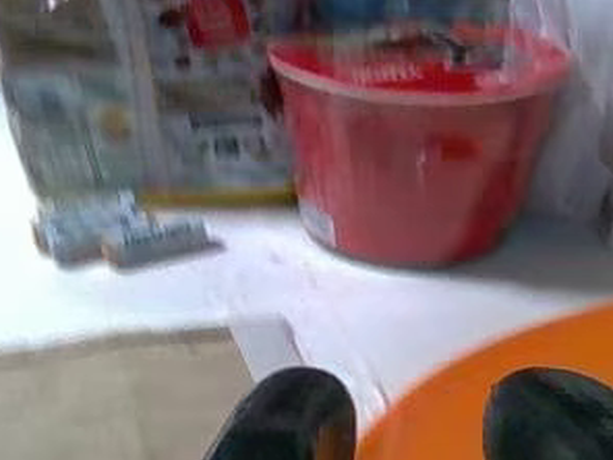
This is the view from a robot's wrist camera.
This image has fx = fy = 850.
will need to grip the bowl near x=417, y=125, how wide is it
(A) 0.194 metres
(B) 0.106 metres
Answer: (B)
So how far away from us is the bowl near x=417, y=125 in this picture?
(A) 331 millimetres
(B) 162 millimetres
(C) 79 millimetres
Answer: (A)
